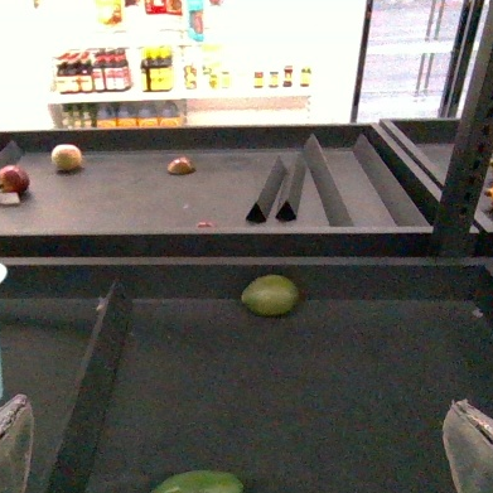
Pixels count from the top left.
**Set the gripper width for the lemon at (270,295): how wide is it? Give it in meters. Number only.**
0.091

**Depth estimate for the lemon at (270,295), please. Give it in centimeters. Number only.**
81.1

